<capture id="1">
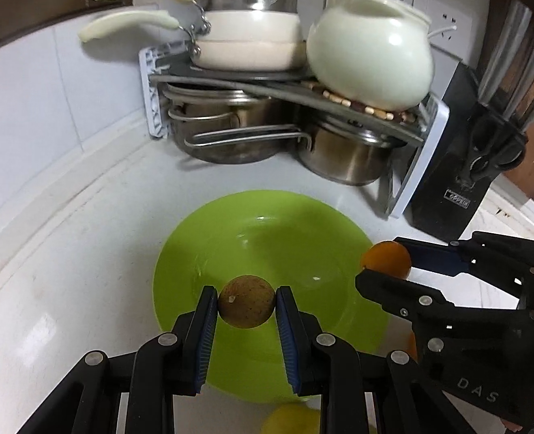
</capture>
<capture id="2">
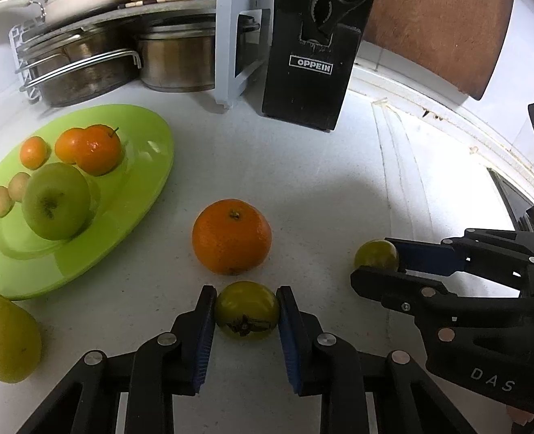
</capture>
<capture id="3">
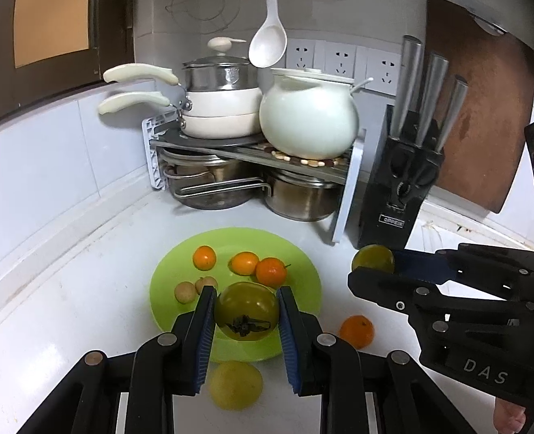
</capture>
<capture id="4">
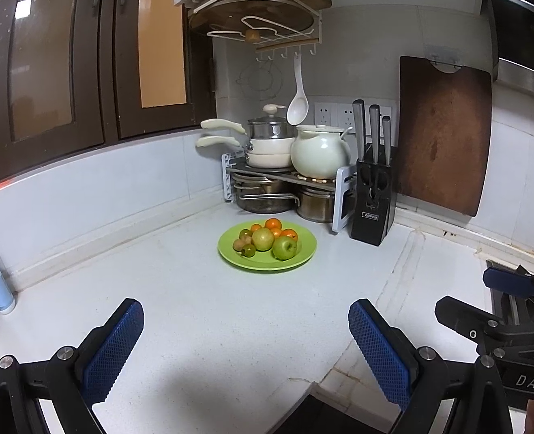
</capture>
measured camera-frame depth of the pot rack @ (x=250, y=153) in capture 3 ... 39.0 centimeters.
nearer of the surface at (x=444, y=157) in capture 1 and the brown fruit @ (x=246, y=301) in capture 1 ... The brown fruit @ (x=246, y=301) in capture 1.
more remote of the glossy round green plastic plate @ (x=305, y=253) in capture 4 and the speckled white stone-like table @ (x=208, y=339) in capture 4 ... The glossy round green plastic plate.
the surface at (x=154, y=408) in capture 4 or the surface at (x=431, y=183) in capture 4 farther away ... The surface at (x=431, y=183) in capture 4.
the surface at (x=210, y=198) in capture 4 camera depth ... 80.5 centimeters.
